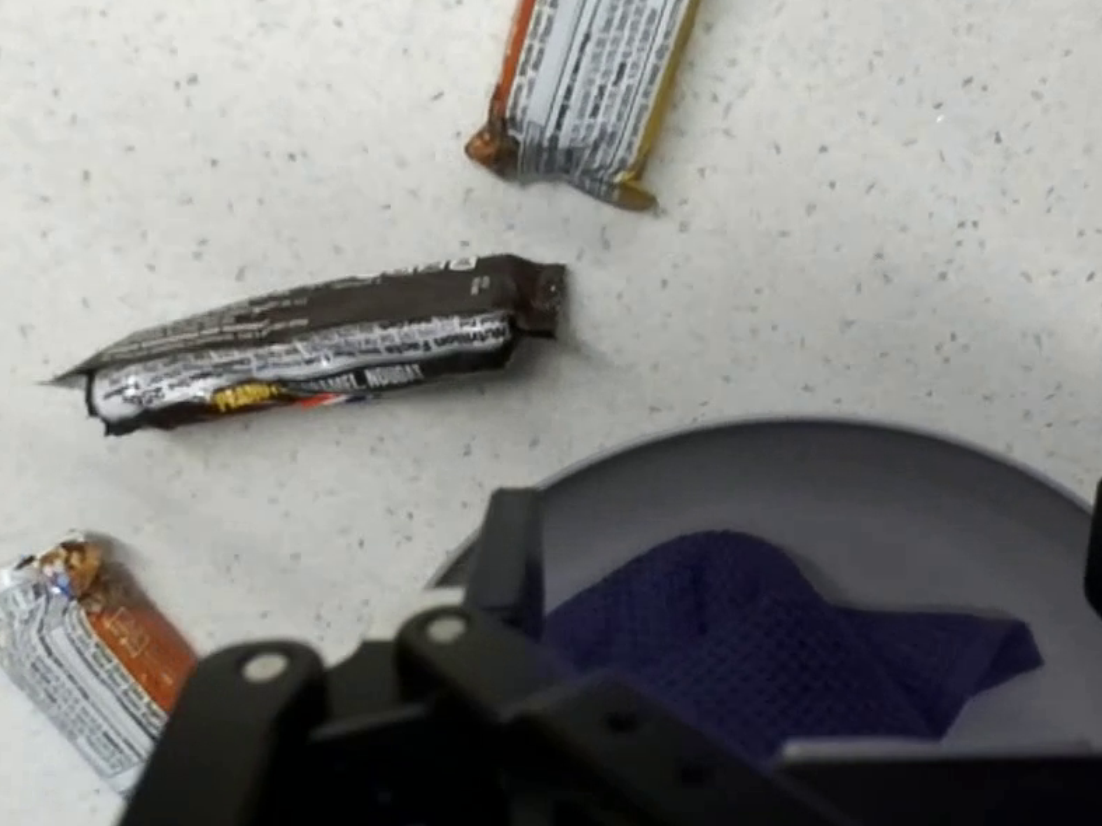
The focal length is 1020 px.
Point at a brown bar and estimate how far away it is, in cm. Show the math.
Location: (322, 343)
Endpoints: (82, 390), (565, 298)
Size in pixels = √((565 - 82)² + (390 - 298)²) = 492 px
True size ≈ 13.0 cm
Depth = focal length × true size / size in pixels = 1020 × 13.0 / 492 = 27.0 cm
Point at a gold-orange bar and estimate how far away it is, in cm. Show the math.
Location: (608, 51)
Endpoints: (514, 21), (679, 64)
Size in pixels = √((679 - 514)² + (64 - 21)²) = 171 px
True size ≈ 4.0 cm
Depth = focal length × true size / size in pixels = 1020 × 4.0 / 171 = 23.9 cm
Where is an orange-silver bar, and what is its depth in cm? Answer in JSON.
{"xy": [90, 664], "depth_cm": 30.2}
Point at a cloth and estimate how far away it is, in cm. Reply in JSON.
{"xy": [728, 644], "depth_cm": 26.8}
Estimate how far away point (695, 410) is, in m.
0.296
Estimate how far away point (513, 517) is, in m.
0.147
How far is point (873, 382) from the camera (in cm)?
29.1
